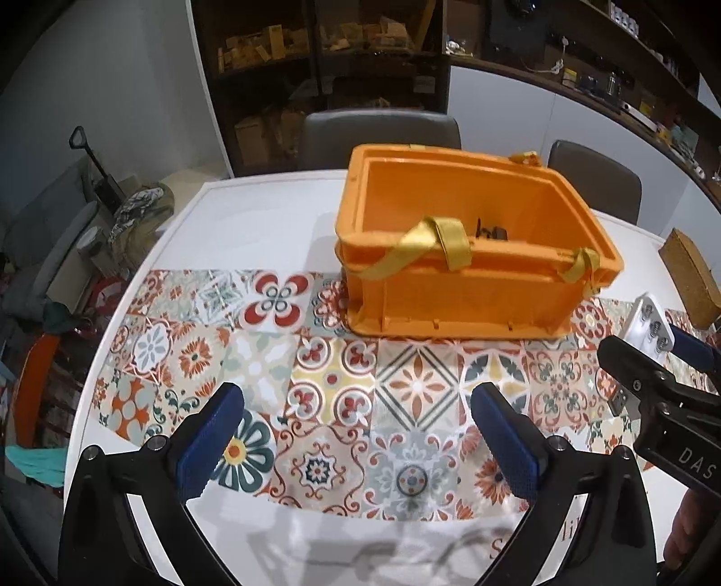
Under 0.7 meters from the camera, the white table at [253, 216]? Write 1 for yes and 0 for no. 1
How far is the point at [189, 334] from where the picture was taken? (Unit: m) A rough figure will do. 0.33 meters.
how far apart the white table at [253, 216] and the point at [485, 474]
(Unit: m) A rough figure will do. 0.53 meters.
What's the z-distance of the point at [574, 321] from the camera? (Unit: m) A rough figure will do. 0.31 meters.
